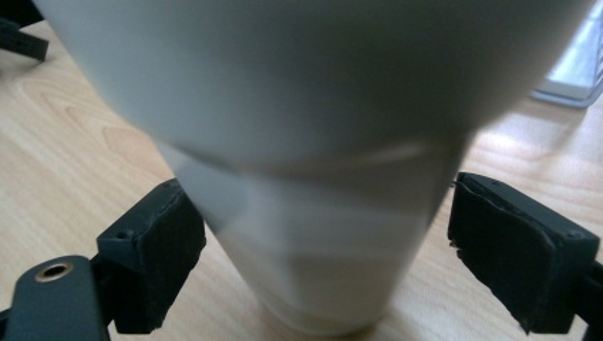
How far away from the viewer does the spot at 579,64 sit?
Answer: Approximately 21 centimetres.
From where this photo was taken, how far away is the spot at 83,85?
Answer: Approximately 29 centimetres.
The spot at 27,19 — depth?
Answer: Approximately 47 centimetres.
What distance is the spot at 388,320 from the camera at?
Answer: Approximately 13 centimetres.
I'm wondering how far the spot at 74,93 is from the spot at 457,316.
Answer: Approximately 34 centimetres.
